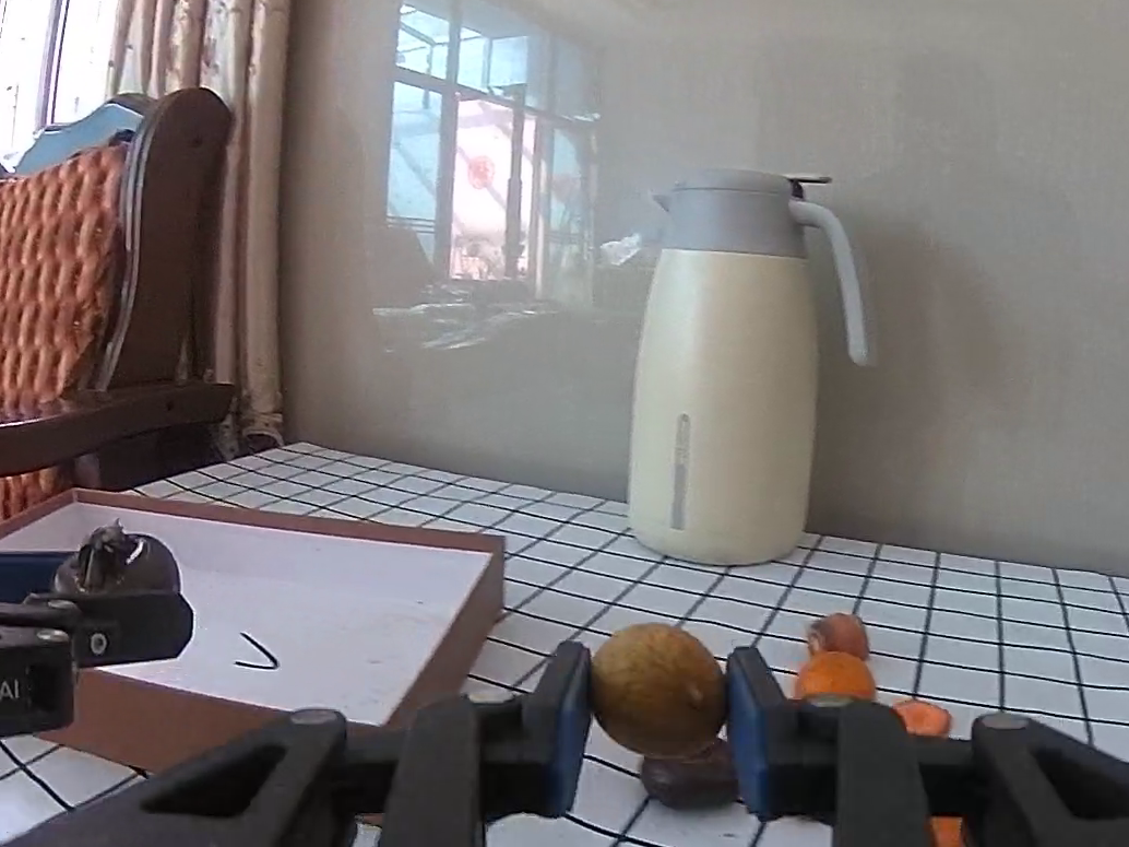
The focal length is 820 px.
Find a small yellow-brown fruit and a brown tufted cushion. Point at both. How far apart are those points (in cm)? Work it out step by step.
Small yellow-brown fruit: at (657, 689), depth ≈ 13.3 cm
Brown tufted cushion: at (45, 260), depth ≈ 75.3 cm
Difference in the image plane ≈ 79.4 cm
Depth difference = 75.3 − 13.3 = 62.0 cm
Total distance = √(difference in the image plane² + depth difference²) = √(79.4² + 62.0²) = 100.7 cm
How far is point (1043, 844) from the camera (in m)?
0.061
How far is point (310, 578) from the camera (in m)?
0.475
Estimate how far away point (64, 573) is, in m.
0.188
